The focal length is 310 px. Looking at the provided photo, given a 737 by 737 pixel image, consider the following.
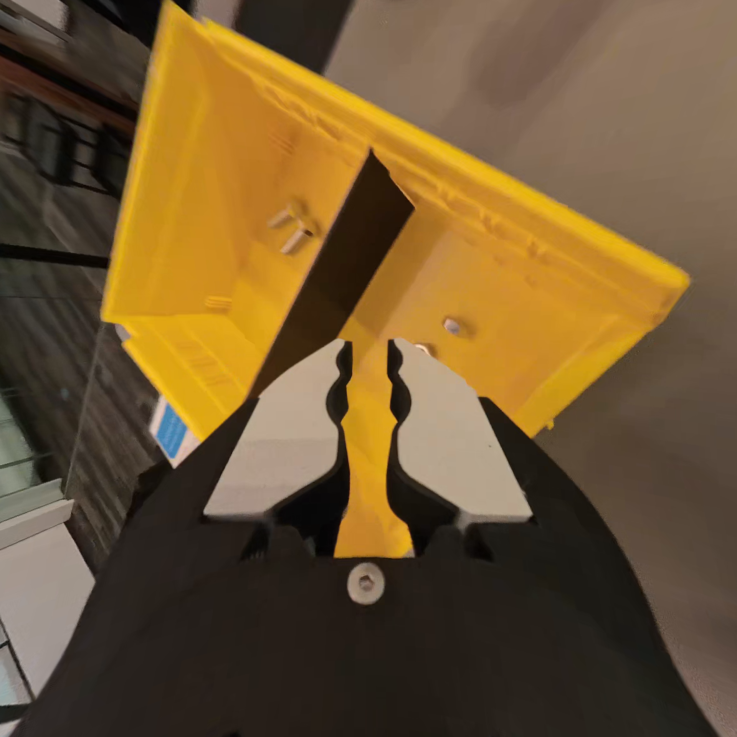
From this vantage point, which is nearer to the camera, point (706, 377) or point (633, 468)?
point (706, 377)

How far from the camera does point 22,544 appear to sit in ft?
11.429

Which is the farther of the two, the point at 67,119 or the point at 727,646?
the point at 67,119

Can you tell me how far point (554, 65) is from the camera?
17.3cm

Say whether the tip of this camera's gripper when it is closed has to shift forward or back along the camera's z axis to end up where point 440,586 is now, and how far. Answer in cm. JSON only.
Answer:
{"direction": "back", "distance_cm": 9.4}

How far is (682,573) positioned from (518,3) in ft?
1.118

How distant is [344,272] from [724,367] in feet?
0.696

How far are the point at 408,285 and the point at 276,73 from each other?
13.5 centimetres

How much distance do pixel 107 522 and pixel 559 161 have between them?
4.555 meters

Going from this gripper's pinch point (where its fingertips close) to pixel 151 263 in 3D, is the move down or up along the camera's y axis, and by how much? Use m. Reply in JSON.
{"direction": "up", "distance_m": 0.073}

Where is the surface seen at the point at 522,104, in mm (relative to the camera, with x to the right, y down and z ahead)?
(91, -156, 183)

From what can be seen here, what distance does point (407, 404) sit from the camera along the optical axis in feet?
0.303

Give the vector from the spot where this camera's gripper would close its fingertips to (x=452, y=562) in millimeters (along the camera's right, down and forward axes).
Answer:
(14, 43, -91)

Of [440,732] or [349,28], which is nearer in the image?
[440,732]

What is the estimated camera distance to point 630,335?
5.29 inches

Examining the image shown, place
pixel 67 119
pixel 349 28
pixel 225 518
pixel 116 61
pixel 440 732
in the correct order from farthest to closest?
1. pixel 116 61
2. pixel 67 119
3. pixel 349 28
4. pixel 225 518
5. pixel 440 732

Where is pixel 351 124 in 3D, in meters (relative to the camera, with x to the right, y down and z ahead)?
(-0.008, -0.114, 0.144)

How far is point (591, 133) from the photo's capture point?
0.557 feet

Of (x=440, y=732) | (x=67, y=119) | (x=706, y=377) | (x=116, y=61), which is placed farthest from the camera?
(x=116, y=61)

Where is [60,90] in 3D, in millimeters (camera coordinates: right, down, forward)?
(-1645, -1483, 1651)

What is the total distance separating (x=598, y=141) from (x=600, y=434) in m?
0.166

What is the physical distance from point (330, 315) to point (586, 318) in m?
0.160

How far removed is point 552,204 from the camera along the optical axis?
100 mm

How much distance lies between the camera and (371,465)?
0.263 m

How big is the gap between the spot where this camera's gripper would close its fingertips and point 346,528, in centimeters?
13.6

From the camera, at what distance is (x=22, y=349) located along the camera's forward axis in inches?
148.64

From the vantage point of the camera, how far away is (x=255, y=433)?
81 millimetres
